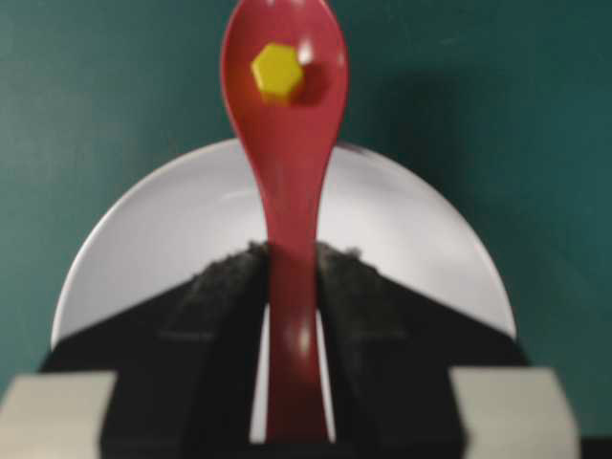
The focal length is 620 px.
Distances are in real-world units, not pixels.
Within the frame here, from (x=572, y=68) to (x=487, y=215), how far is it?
7.4 cm

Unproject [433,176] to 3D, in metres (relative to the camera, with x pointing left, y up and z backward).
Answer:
(-0.058, 0.028, -0.274)

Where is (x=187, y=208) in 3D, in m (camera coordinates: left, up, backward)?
(0.046, 0.012, -0.248)

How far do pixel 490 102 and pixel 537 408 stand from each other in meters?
0.223

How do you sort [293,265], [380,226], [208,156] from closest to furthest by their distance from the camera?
[293,265] → [208,156] → [380,226]

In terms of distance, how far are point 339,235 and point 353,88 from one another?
6.6 centimetres

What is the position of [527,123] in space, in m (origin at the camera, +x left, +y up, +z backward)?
(-0.098, 0.050, -0.272)

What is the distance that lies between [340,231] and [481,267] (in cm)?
7.0

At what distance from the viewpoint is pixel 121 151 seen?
280 mm

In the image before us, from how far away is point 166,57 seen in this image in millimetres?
278

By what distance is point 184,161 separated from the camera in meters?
0.211

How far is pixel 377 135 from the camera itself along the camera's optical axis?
0.274 meters

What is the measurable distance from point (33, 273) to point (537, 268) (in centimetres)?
22.6

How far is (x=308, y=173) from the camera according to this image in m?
0.171

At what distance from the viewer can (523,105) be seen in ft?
0.892

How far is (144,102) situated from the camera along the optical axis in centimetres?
27.9

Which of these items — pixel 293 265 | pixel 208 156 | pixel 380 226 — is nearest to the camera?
pixel 293 265

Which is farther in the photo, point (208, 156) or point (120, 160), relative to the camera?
point (120, 160)

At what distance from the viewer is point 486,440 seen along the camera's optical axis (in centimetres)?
6.9

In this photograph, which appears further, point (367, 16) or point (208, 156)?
point (367, 16)

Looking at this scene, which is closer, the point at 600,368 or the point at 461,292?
the point at 461,292

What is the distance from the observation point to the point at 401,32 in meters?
0.273

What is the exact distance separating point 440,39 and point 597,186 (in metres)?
0.094
